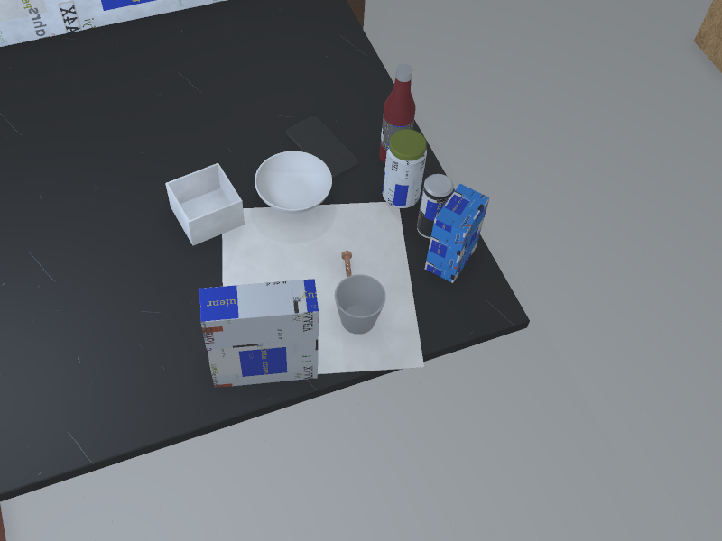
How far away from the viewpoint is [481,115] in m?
2.832

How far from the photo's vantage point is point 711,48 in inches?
118.73

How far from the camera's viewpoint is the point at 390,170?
5.158 ft

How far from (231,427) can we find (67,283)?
777 millimetres

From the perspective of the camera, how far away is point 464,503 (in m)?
2.088

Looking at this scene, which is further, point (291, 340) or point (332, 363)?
point (332, 363)

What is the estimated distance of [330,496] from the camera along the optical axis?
2.082m

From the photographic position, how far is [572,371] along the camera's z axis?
2.310 m

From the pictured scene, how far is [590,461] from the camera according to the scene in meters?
2.166

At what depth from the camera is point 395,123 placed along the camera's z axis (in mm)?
1610

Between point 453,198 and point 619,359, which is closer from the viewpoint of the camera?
point 453,198

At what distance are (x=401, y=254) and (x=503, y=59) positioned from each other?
5.358 feet

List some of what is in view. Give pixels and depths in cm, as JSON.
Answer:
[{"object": "box", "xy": [456, 233], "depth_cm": 144.4}, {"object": "can", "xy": [433, 201], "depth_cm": 151.8}]

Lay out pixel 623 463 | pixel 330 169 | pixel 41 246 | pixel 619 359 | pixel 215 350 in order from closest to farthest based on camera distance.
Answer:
pixel 215 350
pixel 41 246
pixel 330 169
pixel 623 463
pixel 619 359

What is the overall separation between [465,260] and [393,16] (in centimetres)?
178.0

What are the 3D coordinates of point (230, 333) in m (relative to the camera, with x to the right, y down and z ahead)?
(-0.195, 0.094, 1.275)

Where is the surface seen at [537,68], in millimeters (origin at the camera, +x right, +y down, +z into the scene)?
(617, -709, 2976)

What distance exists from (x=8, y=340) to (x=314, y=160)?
0.646m
